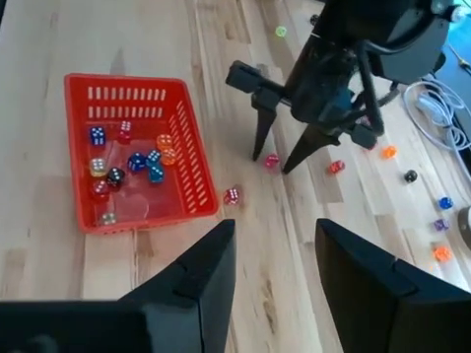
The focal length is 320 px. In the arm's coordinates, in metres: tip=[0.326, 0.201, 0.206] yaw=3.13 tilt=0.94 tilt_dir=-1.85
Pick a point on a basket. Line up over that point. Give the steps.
Basket: pixel (108, 100)
Where the gripper would land: (177, 312)
Gap right in the image ~ -0.099 m
Gap up in the image ~ 0.190 m
Image right, in the arm's axes = (cos(yaw), sin(yaw)) = (cos(3.13), sin(3.13)) = (-1.000, 0.012)
Image up, in the arm's axes = (-sin(yaw), cos(yaw)) = (-0.012, -1.000)
Move = gap right * image right + gap up * image up = -0.099 * (-1.000, 0.012) + 0.190 * (-0.012, -1.000) = (0.097, -0.191) m
New position = tip + move = (0.326, 0.201) + (0.097, -0.191) = (0.423, 0.010) m
Distance to move = sqrt(0.097**2 + (-0.191)**2) = 0.214 m
Lined up before moving (within 0.02 m)? 0.214 >= 0.02, so no
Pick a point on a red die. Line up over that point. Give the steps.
Red die: pixel (336, 167)
Where the gripper would land: (177, 312)
Gap right in the image ~ 0.196 m
Gap up in the image ~ 0.198 m
Image right, in the arm's axes = (cos(yaw), sin(yaw)) = (cos(3.13), sin(3.13)) = (-1.000, 0.012)
Image up, in the arm's axes = (-sin(yaw), cos(yaw)) = (-0.012, -1.000)
Move = gap right * image right + gap up * image up = 0.196 * (-1.000, 0.012) + 0.198 * (-0.012, -1.000) = (-0.198, -0.196) m
New position = tip + move = (0.326, 0.201) + (-0.198, -0.196) = (0.128, 0.005) m
Distance to move = sqrt((-0.198)**2 + (-0.196)**2) = 0.279 m
Lined up before moving (within 0.02 m)? 0.279 >= 0.02, so no
